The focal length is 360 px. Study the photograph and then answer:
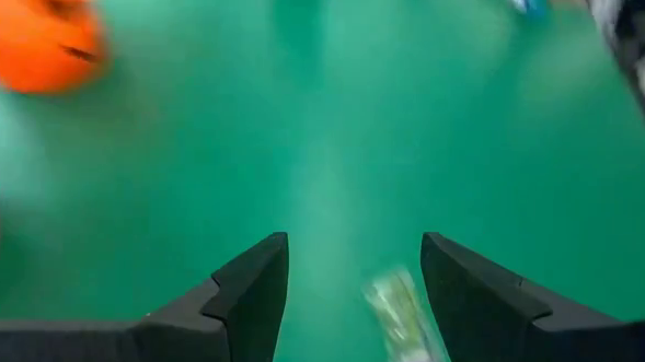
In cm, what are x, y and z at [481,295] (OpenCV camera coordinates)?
(3.3, 2.4, 7.2)

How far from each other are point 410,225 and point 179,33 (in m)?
0.315

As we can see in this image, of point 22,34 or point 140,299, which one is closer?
point 140,299

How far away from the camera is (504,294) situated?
66mm

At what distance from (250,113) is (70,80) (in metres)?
0.165

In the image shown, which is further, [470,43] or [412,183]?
[470,43]

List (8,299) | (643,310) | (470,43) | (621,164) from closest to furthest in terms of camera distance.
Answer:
1. (8,299)
2. (643,310)
3. (621,164)
4. (470,43)

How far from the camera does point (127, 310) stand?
242 millimetres

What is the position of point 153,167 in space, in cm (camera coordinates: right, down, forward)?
(-14.2, -1.1, 30.1)

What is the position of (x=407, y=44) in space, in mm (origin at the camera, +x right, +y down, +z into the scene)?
(97, -155, 403)

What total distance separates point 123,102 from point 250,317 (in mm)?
331

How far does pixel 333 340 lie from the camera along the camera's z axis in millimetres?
242

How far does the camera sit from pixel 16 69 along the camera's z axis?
295mm

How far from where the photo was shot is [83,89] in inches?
13.31

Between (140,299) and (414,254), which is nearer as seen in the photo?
(140,299)

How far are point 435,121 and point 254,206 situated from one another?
0.633 ft

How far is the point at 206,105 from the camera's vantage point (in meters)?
0.338

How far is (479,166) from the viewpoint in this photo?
0.325 meters

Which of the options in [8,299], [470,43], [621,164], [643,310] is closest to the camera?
[8,299]

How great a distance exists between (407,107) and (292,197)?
152 mm

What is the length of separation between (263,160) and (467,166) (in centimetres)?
18.5

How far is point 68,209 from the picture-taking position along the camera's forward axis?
276mm

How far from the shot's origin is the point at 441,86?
14.70 inches
